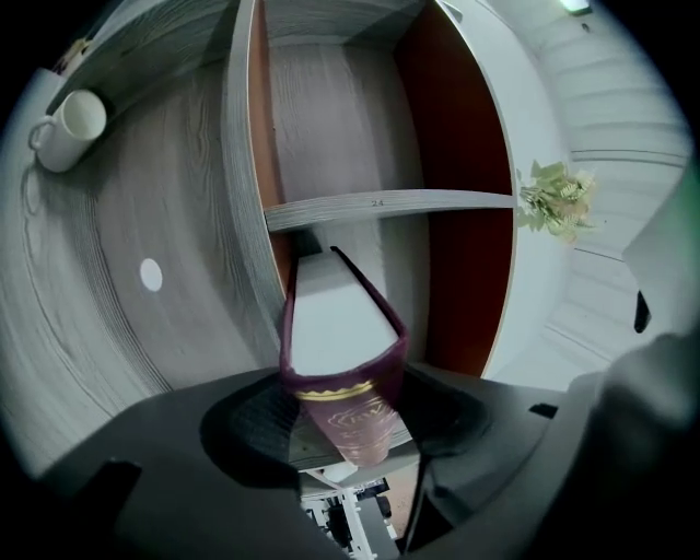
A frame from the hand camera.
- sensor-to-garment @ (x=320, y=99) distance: no garment in this image
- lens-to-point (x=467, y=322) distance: 19.3 centimetres
